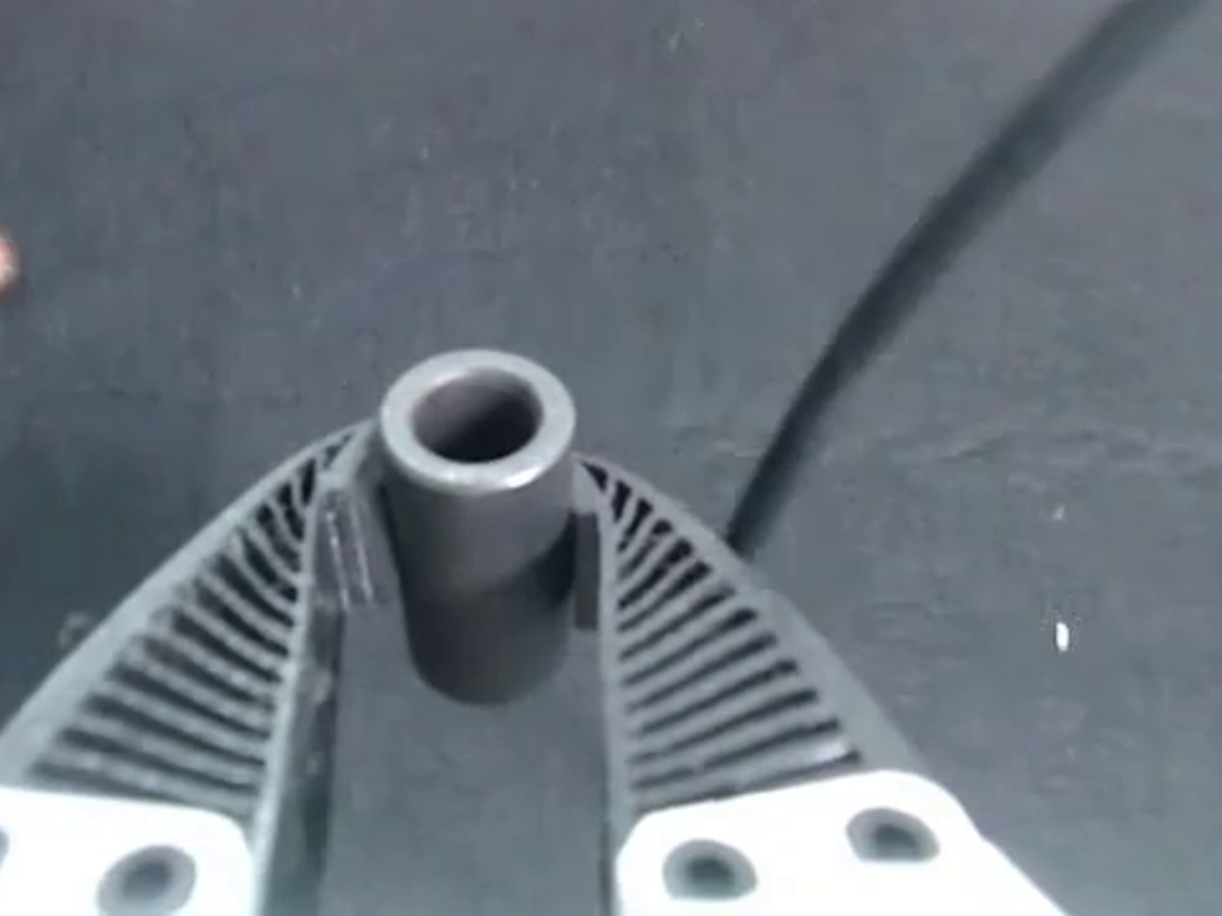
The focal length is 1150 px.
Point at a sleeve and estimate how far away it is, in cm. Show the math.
Location: (473, 547)
Endpoints: (387, 528), (574, 525)
Size in the image = sqrt((574 - 387)^2 + (528 - 525)^2) = 187 px
True size ≈ 1.9 cm
Distance from the camera = focal length * true size / size in the image = 1150 * 1.9 / 187 = 11.7 cm
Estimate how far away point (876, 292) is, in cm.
26.5
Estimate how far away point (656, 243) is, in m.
0.261
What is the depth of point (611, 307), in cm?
24.7
